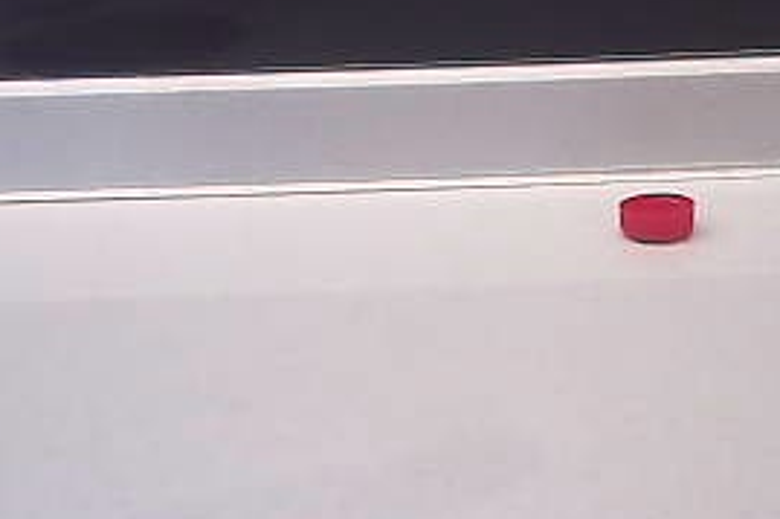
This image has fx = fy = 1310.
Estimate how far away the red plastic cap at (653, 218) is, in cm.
55.9
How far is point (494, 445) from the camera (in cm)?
40.3
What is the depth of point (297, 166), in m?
0.643
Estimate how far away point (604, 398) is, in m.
0.430
